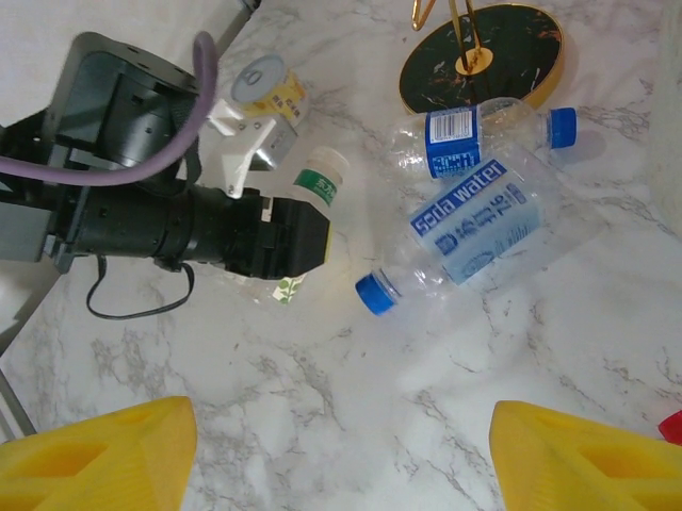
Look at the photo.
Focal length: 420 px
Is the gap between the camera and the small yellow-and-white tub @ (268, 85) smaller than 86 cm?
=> Yes.
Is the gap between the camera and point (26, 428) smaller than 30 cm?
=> No.
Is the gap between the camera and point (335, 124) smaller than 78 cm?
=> Yes.
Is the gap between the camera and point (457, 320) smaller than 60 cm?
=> Yes.
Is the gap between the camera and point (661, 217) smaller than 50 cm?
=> Yes.
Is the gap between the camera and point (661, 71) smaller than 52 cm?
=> Yes.
